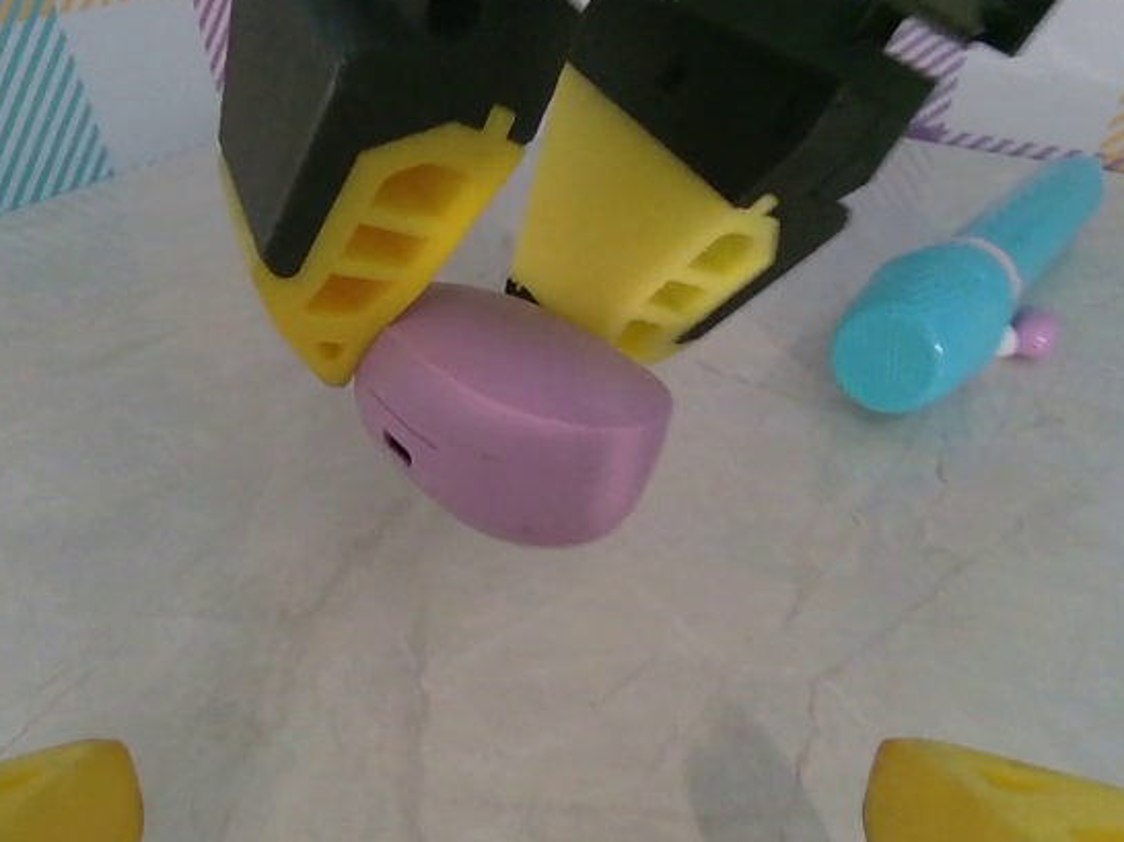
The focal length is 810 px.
Q: If the image is split into two equal columns numbered 0 and 1 from the left, which holds the teal wand, column 0 or column 1?
A: column 1
Q: If you read the photo like a line of Hebrew text, does the teal wand come before or after the middle?
A: before
